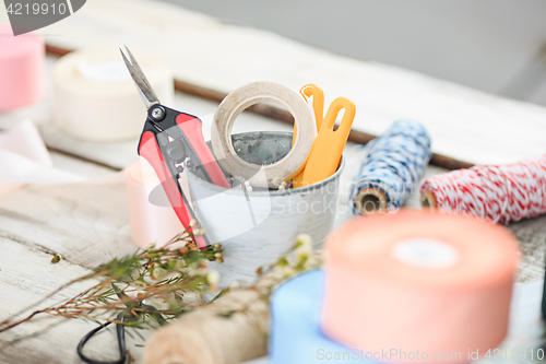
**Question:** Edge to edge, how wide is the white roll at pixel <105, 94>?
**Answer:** The white roll at pixel <105, 94>: about 11.2 cm.

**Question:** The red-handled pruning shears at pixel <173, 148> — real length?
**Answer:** 16.7 cm, roughly.

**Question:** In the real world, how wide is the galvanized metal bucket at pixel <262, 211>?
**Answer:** It measures about 11.6 cm.

